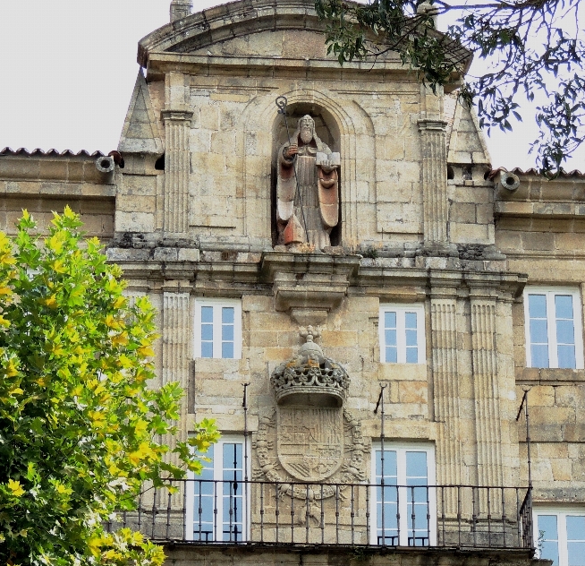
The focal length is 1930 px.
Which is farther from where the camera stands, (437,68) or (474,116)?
(474,116)

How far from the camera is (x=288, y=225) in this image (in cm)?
2443

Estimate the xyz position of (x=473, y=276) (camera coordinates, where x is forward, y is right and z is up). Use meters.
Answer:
(24.40, 2.29, 0.08)

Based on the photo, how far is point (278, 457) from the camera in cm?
2328

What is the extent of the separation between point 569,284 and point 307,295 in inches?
140

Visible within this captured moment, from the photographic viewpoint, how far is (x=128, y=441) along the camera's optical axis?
17007mm

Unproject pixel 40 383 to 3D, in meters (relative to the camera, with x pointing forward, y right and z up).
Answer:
(16.05, -2.10, -0.84)

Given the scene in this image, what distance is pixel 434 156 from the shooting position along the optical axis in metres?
25.1

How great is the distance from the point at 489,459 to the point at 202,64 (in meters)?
6.32

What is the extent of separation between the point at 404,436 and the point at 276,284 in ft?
8.11

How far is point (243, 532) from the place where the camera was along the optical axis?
2286 centimetres

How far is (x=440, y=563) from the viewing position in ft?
73.3

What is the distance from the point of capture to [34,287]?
55.2 ft

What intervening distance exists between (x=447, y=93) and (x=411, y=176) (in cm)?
117

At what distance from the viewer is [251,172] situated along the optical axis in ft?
81.3

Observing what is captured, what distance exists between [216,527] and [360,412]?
2.34 meters

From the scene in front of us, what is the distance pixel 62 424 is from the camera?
16119mm

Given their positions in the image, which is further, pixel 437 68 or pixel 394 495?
pixel 394 495

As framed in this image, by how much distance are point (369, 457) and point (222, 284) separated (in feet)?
9.46

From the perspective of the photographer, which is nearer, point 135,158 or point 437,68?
point 437,68

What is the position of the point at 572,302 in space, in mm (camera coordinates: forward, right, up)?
(24978, 3614, -249)
